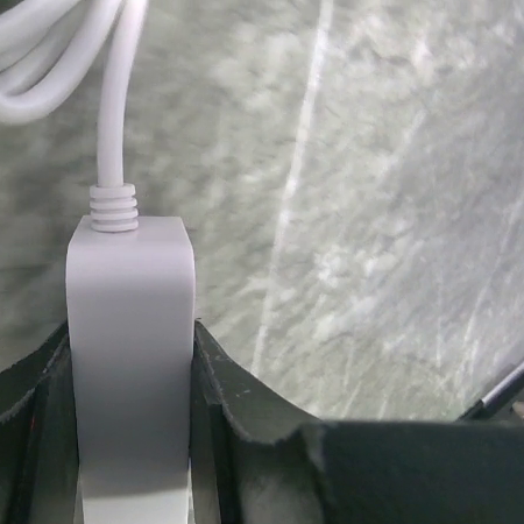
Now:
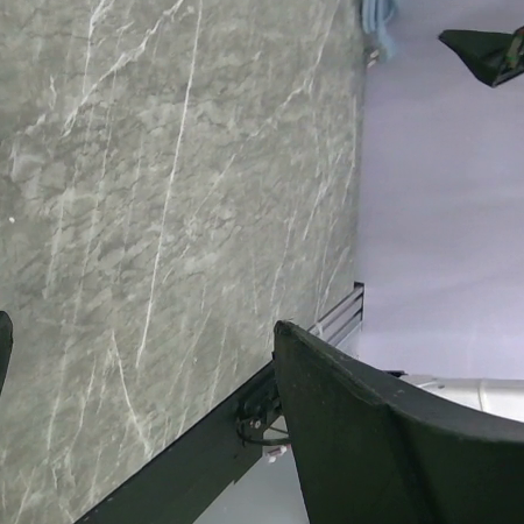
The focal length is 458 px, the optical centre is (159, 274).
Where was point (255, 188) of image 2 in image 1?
[457, 166]
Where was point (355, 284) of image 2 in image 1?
out of view
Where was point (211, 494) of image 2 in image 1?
out of view
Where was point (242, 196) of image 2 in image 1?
[431, 186]
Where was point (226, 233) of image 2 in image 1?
[396, 258]
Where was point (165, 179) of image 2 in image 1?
[278, 192]
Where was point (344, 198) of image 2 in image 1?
out of view
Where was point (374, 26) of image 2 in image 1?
out of view
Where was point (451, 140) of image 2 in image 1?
out of view
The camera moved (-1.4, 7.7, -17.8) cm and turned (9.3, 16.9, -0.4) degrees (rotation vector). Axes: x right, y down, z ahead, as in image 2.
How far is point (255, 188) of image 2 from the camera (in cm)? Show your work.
In image 1: (457, 166)
Lens distortion: small
Corrected for the turn = (457, 166) rotated by (-9.3, -16.9, 0.4) degrees = (288, 253)
Parallax in y = 253 - 188 = 65 px
Pixels from centre = 253 - 274 = -21 px
Depth = (focal length × move down - pixels from centre × move ahead) / parallax = (458 × 7.7 - (-21) × (-17.8)) / 65 = (3526.6 - 373.8) / 65 = 3152.8 / 65 = 48.5 cm
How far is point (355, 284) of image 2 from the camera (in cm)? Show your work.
In image 1: out of view, so can't triangulate
Estimated depth ≈ 79.3 cm
